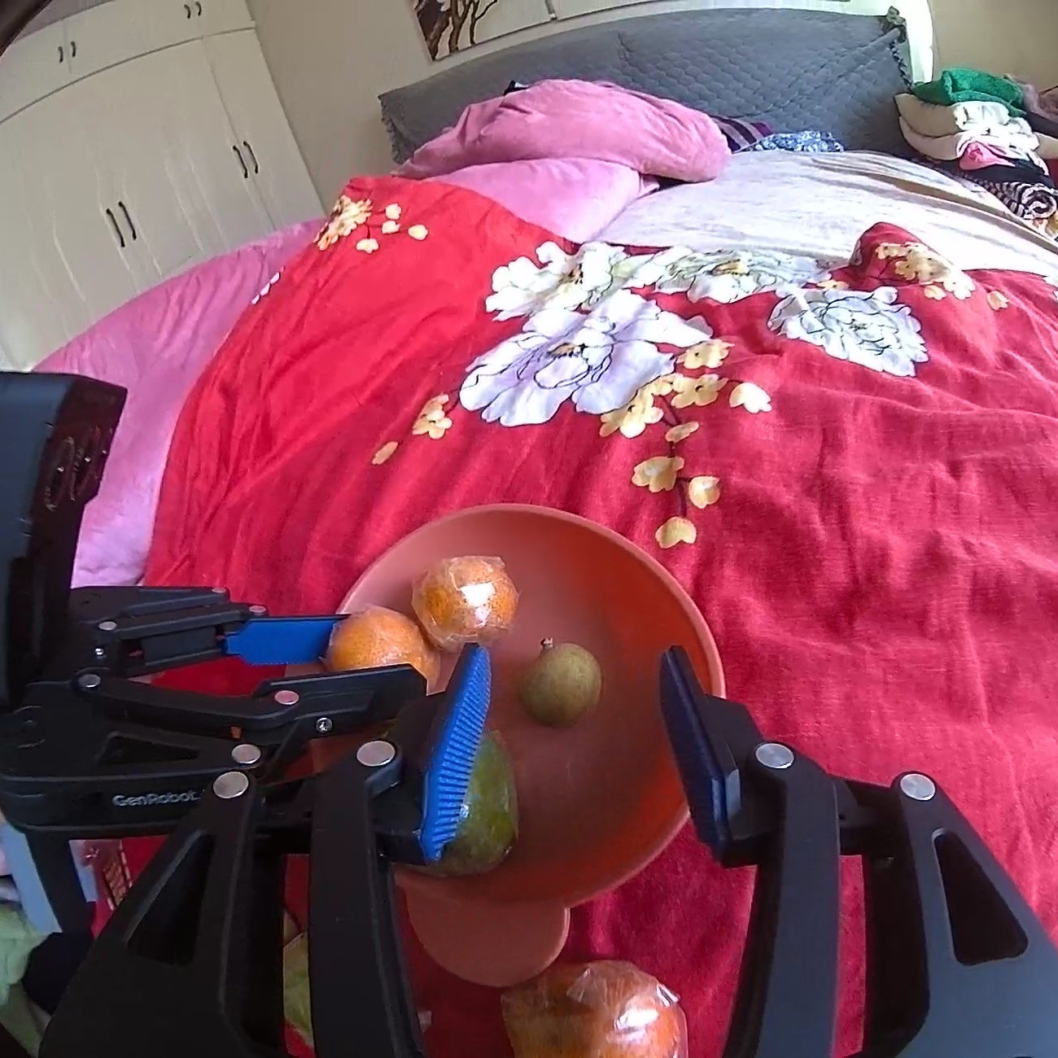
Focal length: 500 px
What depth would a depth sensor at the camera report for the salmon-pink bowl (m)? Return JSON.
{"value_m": 0.13}
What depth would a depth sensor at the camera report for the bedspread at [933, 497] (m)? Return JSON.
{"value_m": 0.16}
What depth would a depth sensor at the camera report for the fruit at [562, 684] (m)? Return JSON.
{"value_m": 0.15}
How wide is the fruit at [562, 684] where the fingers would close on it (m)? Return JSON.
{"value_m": 0.02}
